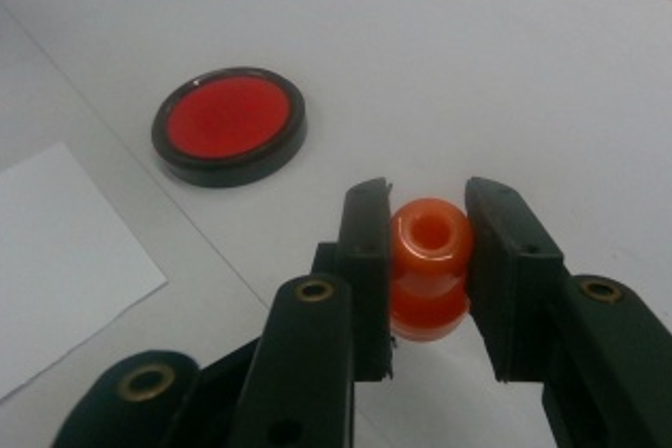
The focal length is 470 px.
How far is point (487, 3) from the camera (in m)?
0.291
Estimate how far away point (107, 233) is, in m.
0.186
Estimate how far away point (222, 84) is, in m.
0.226
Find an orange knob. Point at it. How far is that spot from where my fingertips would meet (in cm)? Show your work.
Where the fingertips would meet: pixel (424, 218), depth ≈ 11.2 cm
Orange knob: pixel (429, 227), depth ≈ 9.4 cm
Forward = object depth − fingertip depth = 9.4 − 11.2 = -1.8 cm
Right of the fingertips ≈ 0.0 cm
Down from the fingertips ≈ 0.1 cm
Distance = √(forward² + right² + down²) = √((-1.8)² + 0.0² + 0.1²) = 1.8 cm
